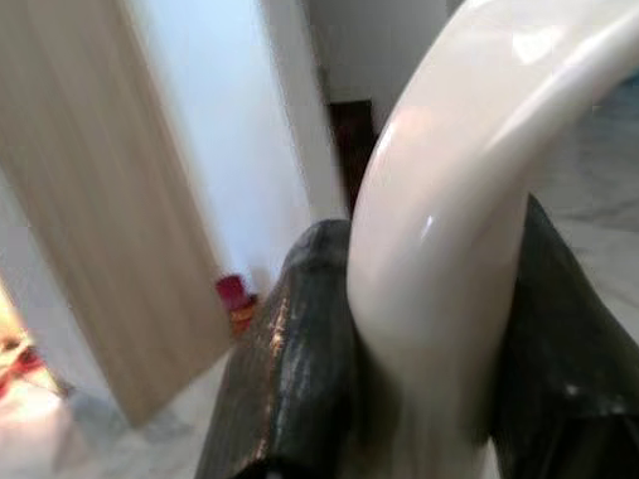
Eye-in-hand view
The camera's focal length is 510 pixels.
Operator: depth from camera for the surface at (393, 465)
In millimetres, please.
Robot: 72 mm from the camera.
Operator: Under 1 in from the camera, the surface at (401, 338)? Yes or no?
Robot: No
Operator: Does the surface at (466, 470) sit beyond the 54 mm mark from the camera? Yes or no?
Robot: Yes
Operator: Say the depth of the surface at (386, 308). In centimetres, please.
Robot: It's roughly 6.0 cm from the lens.
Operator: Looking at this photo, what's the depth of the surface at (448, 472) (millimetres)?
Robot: 73 mm, roughly.
